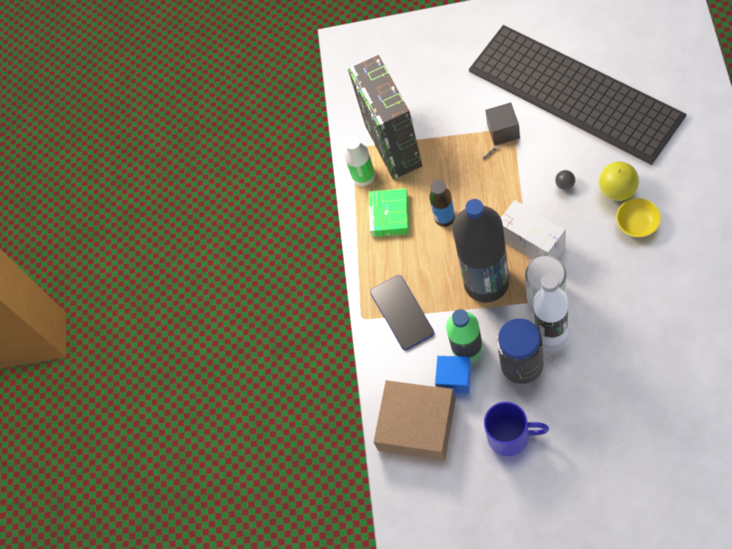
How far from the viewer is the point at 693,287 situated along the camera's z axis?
213.1 cm

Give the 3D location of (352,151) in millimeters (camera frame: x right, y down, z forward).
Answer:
(-26, -238, 2228)

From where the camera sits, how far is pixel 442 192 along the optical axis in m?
2.155

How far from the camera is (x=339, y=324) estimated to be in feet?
9.965

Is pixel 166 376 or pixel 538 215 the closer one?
pixel 538 215

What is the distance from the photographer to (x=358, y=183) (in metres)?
2.325

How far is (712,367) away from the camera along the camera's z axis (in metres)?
2.063

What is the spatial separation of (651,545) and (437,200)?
28.80 inches

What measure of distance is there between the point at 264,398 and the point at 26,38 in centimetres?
148.1

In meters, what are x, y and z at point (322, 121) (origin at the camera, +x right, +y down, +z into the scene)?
(-0.125, -0.440, 3.308)

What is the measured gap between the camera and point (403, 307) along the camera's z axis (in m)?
2.199

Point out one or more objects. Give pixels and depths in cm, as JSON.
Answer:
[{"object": "block", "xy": [502, 124], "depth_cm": 227.7}, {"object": "bottle", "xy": [551, 310], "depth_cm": 199.2}]

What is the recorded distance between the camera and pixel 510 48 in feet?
7.864

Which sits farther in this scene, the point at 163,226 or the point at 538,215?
the point at 163,226

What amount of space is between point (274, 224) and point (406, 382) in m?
1.150

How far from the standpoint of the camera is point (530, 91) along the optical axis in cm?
234.3

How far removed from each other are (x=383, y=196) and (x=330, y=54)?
0.393 m
